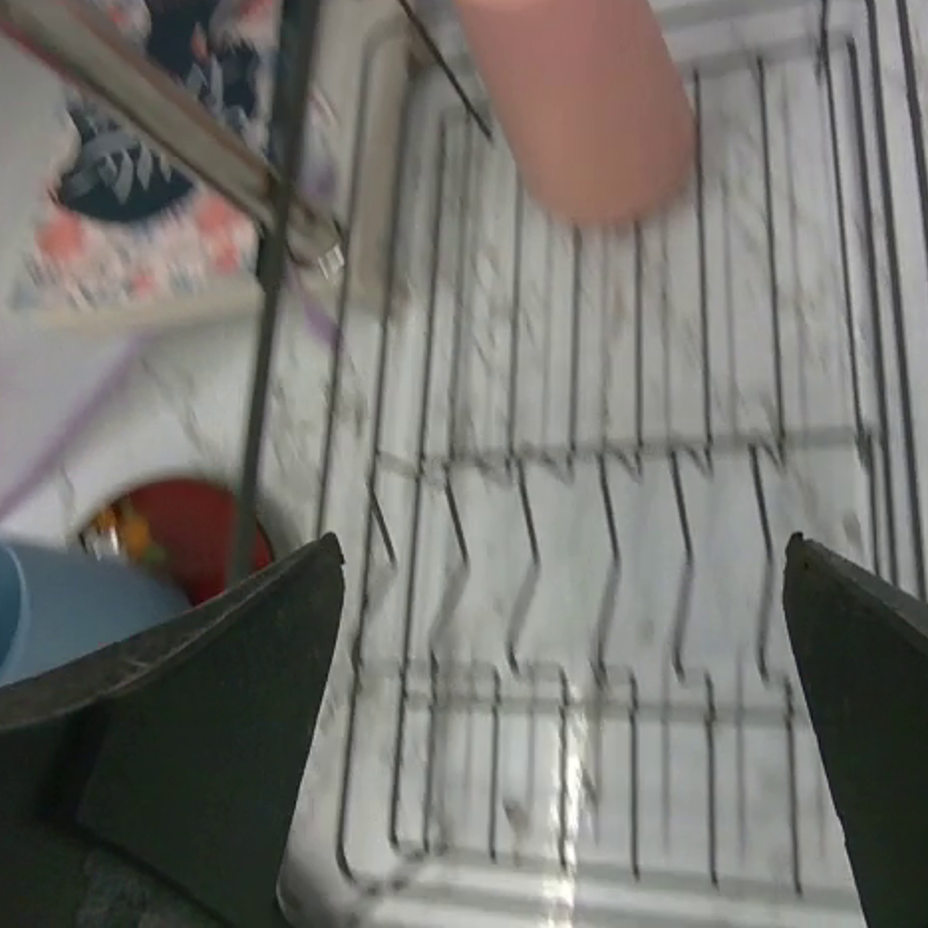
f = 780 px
**Tool tip moves 500 millimetres along its heading. Still short of the tall pink cup near (585, 88) afterwards? Answer yes or no.**
no

**What is the current distance between the fingertips and the light-blue cup near (24, 609)? No need to be exact.**
~267 millimetres

**For the tall pink cup near (585, 88), what's the left/right correction for the gripper? No need to be exact.**
9 millimetres right

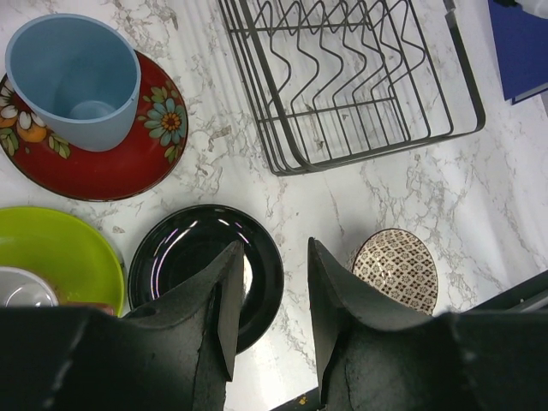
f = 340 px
**Tool tip moves 100 millimetres along its heading. Still short of the light-blue cup afterwards? Answer yes or no.**
yes

**What is the current distance between the fingertips and the beige patterned bowl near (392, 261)? No need to be exact.**
~284 millimetres

**For the light-blue cup, what's the left/right correction for the gripper? No need to be exact.**
166 millimetres left

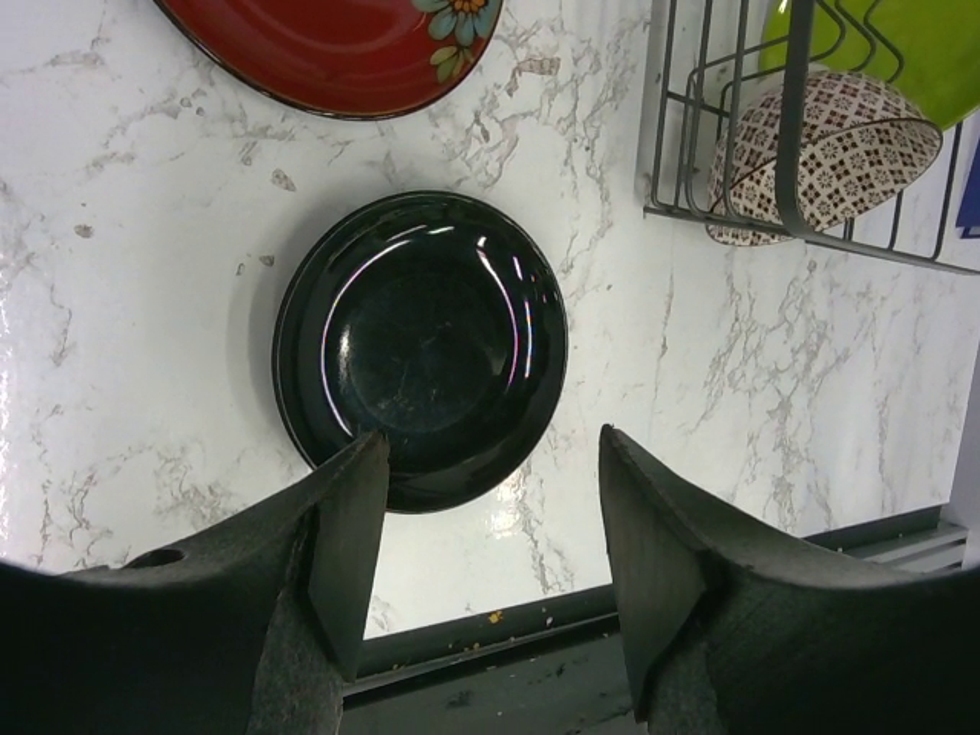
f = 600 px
**Tool tip moves 410 millimetres along its heading. Still short of the dark red plate near (359, 60) afterwards? Answer yes or no.**
no

**What is the current distance between the fingertips and the black plate near (423, 329)? No need to be exact.**
~149 millimetres

**For the dish rack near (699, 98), what's the left/right correction for the gripper? No need to be exact.**
127 millimetres right

